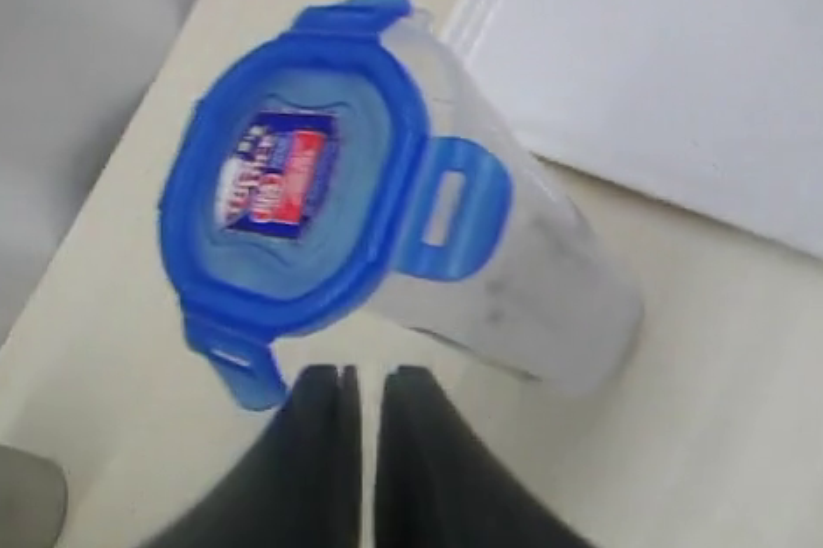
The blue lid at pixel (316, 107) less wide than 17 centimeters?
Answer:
Yep
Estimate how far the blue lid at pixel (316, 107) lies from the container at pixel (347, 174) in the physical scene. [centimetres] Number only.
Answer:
2.5
